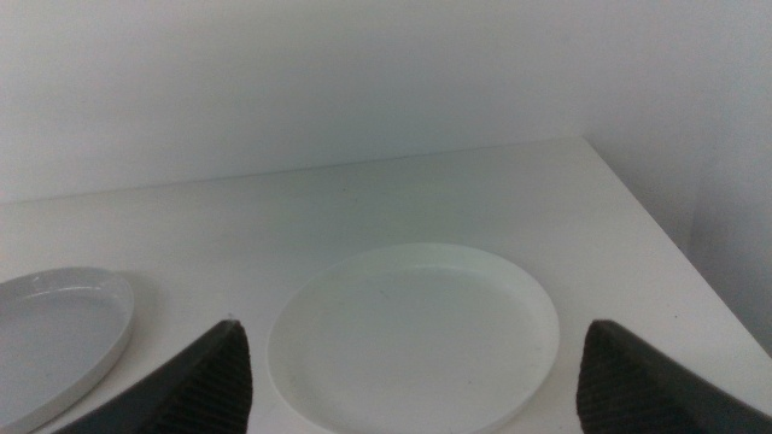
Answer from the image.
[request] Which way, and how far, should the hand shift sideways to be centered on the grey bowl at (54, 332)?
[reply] 0.260 meters to the left, more or less.
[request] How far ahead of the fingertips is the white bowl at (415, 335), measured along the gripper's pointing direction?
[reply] Approximately 0.214 meters.
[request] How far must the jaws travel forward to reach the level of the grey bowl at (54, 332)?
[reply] The grey bowl at (54, 332) is 0.260 meters ahead.
